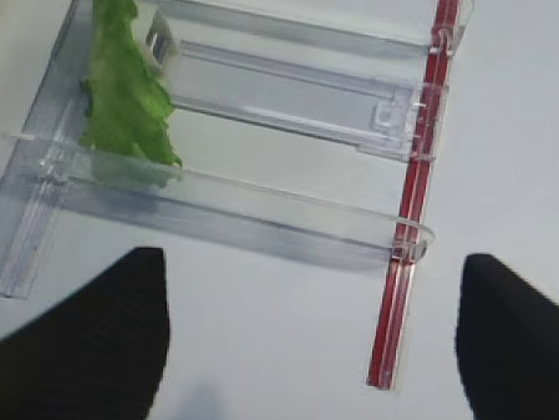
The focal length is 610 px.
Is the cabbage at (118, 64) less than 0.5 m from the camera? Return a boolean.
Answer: true
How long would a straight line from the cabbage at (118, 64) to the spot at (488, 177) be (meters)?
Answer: approximately 0.173 m
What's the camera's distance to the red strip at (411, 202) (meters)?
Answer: approximately 0.281 m
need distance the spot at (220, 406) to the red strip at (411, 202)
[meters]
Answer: approximately 0.121 m
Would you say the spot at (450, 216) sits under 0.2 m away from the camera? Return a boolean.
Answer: false
